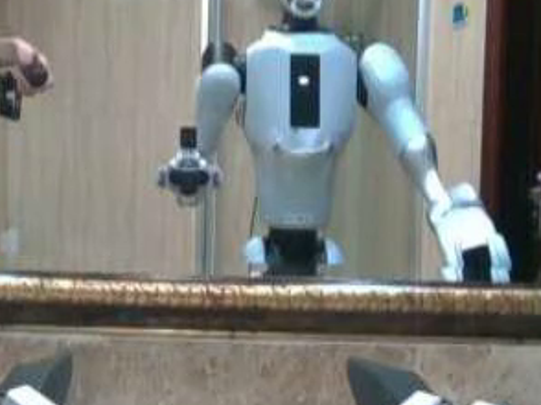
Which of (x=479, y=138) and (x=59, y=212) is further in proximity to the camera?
(x=59, y=212)

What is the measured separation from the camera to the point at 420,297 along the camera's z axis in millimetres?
733

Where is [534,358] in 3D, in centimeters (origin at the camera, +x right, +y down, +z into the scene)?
(31.0, 13.9, 76.8)

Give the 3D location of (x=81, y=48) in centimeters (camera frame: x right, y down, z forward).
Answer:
(-86.6, -52.7, 259.7)

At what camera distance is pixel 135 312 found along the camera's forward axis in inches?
27.24

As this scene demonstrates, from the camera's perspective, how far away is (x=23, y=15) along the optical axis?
8.390 feet

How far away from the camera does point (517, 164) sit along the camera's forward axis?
6.063ft

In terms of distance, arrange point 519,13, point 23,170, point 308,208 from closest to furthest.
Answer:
1. point 308,208
2. point 519,13
3. point 23,170

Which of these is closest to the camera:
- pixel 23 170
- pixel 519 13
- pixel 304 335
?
pixel 304 335

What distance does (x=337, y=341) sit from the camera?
73.3 cm

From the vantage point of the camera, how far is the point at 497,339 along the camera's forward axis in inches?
30.03

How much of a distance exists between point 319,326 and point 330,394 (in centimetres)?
6.3

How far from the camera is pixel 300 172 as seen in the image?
4.650 feet

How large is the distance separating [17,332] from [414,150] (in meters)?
0.99

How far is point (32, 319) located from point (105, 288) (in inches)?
3.74

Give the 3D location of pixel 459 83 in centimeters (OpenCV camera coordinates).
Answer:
(61.2, -29.7, 207.0)

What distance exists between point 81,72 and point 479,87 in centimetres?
163.6

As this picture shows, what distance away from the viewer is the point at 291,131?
141.0 cm

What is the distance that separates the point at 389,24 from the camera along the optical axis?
2739mm

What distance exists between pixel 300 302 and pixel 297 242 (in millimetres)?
718

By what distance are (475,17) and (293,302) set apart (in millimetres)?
1532

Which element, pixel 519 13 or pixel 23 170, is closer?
pixel 519 13
